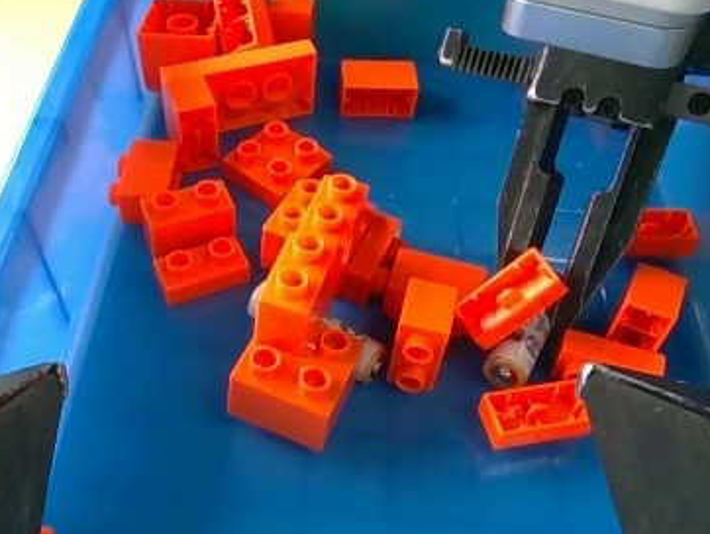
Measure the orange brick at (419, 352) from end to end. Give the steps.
Real size ≈ 3.4 cm
Opposite edges: (410, 392), (435, 283)
Apparent size = √((435 − 410)² + (392 − 283)²) = 112 px
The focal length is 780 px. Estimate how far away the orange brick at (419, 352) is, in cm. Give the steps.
Distance = focal length × real size ÷ apparent size = 780 × 3.4 ÷ 112 = 23.7 cm
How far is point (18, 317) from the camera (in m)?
0.205
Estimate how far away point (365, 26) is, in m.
0.325
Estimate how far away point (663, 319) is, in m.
0.223
